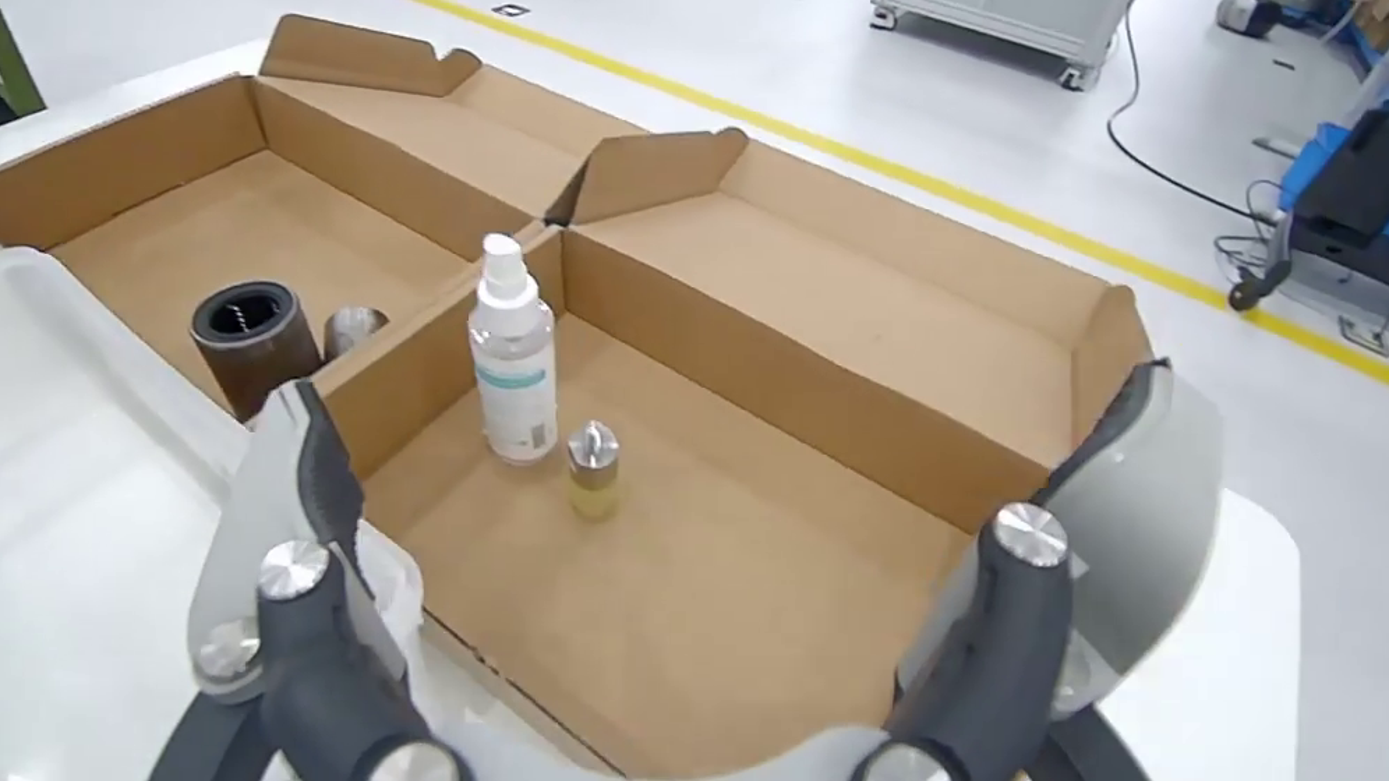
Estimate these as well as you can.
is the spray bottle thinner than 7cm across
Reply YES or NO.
YES.
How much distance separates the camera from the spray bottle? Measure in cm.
31.1cm.
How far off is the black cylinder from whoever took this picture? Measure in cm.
32.1cm.
